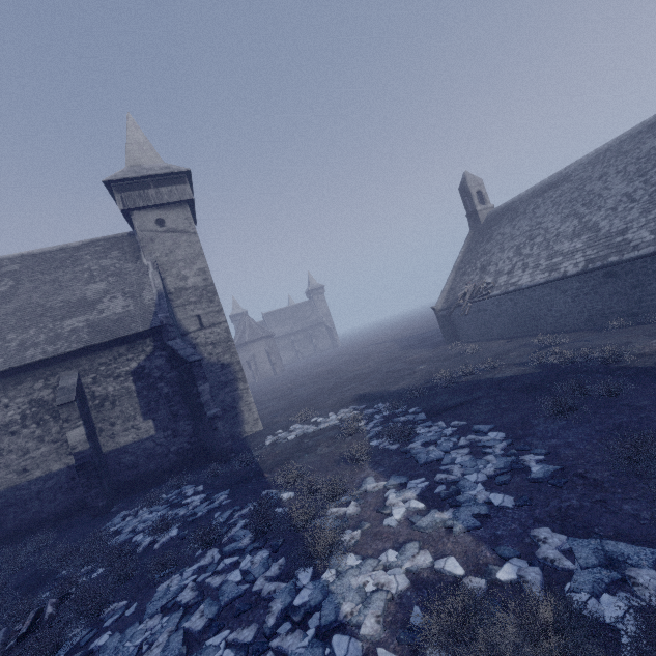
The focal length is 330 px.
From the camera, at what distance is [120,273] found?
17.5m

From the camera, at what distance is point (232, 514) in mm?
9452

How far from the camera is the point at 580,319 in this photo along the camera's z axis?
1689cm

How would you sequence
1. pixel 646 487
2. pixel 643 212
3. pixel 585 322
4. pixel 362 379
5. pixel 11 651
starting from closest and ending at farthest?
1. pixel 646 487
2. pixel 11 651
3. pixel 643 212
4. pixel 585 322
5. pixel 362 379

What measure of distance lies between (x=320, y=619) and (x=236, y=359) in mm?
15182

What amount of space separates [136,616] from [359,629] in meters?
4.81

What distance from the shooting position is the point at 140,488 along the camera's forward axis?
1487cm

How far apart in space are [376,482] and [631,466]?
16.7 ft

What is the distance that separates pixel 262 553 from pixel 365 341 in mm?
60052

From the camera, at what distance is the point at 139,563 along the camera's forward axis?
8174 millimetres

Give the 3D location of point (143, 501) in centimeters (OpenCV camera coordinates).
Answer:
(-686, 645, 1234)

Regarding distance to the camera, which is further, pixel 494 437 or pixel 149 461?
pixel 149 461

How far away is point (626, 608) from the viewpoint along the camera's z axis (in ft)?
11.9

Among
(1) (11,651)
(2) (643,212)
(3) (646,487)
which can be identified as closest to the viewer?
(3) (646,487)

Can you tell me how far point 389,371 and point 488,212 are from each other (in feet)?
52.0

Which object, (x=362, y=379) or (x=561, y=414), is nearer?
(x=561, y=414)

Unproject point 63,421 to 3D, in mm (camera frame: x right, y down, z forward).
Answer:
(-10693, 3785, 13430)

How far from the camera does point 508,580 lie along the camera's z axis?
4.50m

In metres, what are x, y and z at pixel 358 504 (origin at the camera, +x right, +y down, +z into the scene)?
(0.69, 4.06, 7.63)

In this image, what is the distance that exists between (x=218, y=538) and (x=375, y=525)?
399cm

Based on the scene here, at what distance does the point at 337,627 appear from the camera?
4729 millimetres

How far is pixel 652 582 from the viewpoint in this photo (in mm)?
3809

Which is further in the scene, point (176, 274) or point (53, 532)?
point (176, 274)
